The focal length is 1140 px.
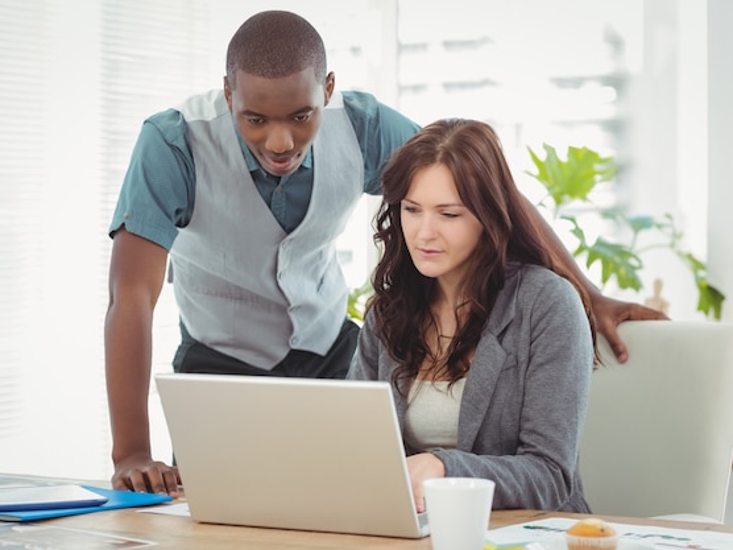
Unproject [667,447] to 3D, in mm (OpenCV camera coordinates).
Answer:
(520, 298, 1972)

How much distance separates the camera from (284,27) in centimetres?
207

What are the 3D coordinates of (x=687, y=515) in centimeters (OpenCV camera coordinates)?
(53, 40, 190)

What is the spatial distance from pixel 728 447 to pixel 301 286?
951 mm

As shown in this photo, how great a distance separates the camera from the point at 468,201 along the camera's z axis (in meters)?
1.92

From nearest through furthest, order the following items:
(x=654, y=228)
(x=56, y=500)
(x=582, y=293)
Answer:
(x=56, y=500)
(x=582, y=293)
(x=654, y=228)

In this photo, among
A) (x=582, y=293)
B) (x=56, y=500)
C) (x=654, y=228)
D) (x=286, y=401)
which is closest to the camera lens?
(x=286, y=401)

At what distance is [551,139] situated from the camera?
4.11 m

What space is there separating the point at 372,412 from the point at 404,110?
318 cm

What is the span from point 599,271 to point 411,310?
2.16 meters

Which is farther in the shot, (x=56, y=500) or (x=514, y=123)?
(x=514, y=123)

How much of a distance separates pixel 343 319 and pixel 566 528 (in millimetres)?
1246

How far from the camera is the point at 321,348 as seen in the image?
248 centimetres

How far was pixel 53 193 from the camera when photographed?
3.91 metres

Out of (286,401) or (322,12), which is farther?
(322,12)

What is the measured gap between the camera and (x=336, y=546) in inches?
51.7

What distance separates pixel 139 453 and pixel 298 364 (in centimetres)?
67

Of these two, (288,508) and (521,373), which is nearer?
(288,508)

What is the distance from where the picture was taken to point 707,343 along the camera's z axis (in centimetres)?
197

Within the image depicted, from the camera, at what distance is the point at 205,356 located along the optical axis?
2482 millimetres

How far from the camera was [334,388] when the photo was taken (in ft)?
4.19

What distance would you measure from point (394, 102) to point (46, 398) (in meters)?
1.68

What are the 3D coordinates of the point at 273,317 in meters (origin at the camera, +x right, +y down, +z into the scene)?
(-0.20, 0.09, 2.45)
